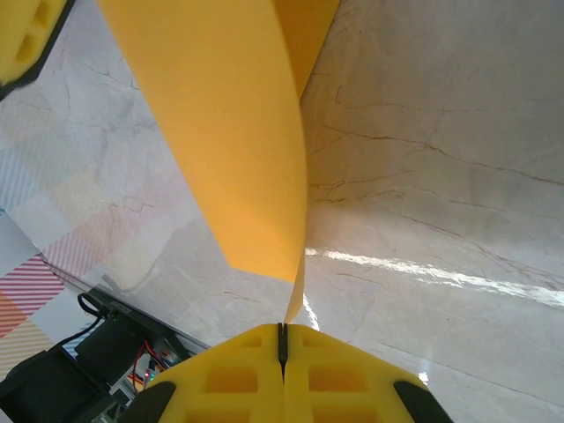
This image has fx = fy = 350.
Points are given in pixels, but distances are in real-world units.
Operator: Based on this photo, what's the distance between the spot at [47, 309] and the spot at [402, 148]?
Robot: That's roughly 28.8 inches.
Operator: Please report the distance between the lens and the spot at [251, 341].
Robot: Estimated at 3.1 inches.
Operator: Along the viewing direction, how far away is the spot at [47, 309]?
Robot: It's about 24.7 inches away.
Operator: Work out how far the spot at [293, 352] is from the camera's viewpoint.
Robot: 2.9 inches or so.
Operator: Order the spot at [128, 329] and the spot at [345, 313] by distance to the camera: which is closest?
Robot: The spot at [345, 313] is closer.
